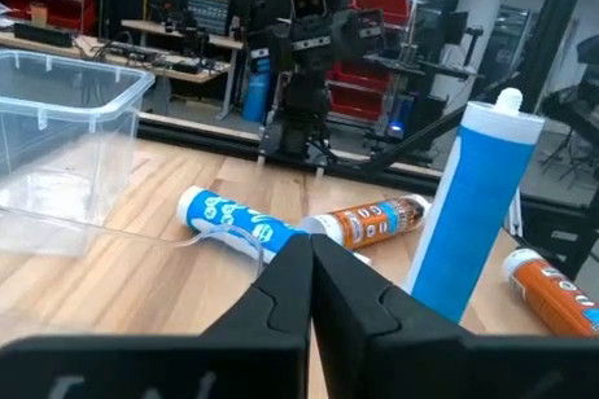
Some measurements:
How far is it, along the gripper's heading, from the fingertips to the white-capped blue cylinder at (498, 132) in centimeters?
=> ~15.9 cm.
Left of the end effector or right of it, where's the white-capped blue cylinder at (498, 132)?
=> Right.
